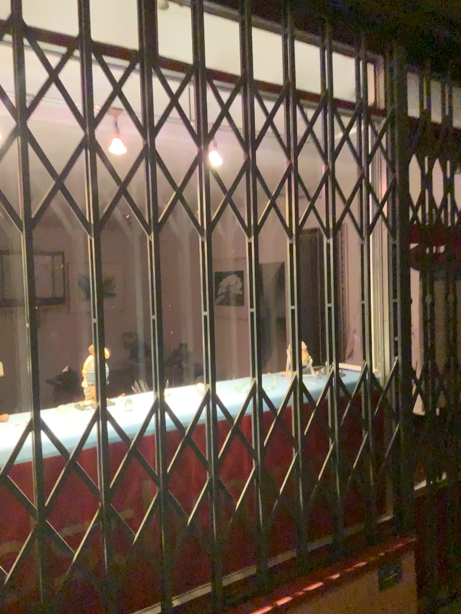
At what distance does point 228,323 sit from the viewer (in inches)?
166

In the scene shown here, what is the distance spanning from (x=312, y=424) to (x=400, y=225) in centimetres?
80

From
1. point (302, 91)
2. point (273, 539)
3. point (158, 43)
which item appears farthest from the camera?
point (302, 91)

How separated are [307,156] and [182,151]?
0.64 m

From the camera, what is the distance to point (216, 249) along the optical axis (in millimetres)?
4199

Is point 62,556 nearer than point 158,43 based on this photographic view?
Yes

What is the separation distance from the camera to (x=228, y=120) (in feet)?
4.87

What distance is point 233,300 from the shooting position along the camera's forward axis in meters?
4.23

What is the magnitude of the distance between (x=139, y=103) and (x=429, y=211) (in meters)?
1.11

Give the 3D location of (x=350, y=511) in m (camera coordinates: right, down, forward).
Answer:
(0.42, 0.73, 1.77)

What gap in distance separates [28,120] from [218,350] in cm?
266

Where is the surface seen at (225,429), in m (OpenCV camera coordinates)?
(-0.01, 0.36, 1.44)

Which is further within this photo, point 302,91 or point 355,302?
point 355,302

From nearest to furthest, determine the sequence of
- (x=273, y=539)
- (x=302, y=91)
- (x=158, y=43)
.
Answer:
(x=158, y=43), (x=273, y=539), (x=302, y=91)

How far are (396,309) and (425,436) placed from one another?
49 centimetres

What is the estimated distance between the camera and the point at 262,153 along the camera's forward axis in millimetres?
2566

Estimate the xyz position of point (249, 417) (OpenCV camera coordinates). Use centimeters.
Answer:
(6, 35, 151)

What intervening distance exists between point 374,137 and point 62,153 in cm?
114

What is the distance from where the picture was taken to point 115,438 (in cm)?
128

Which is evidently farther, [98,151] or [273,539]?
[273,539]

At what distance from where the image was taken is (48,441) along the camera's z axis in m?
1.22

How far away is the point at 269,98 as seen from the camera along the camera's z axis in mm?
1759

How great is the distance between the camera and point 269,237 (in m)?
3.80
